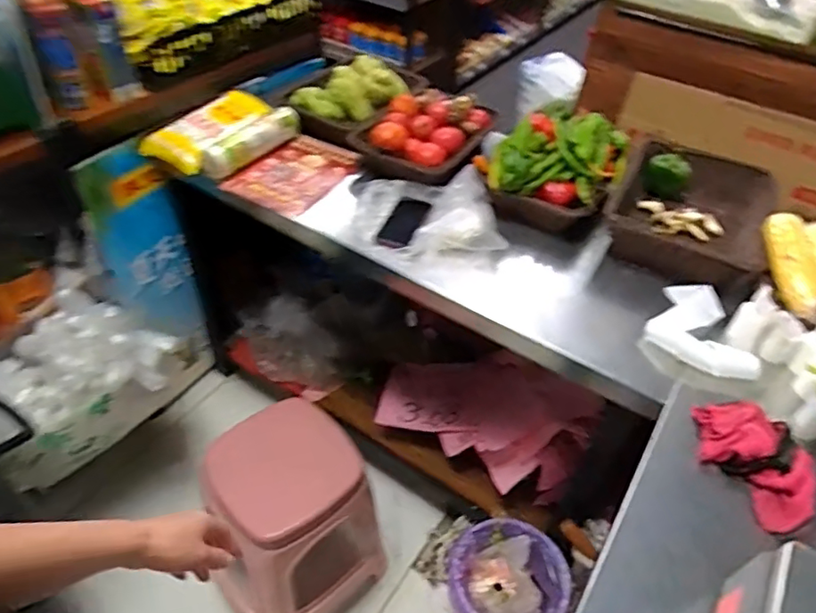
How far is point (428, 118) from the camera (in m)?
1.278
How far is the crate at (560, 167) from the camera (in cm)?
121.9
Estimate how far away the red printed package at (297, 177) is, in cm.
129.9
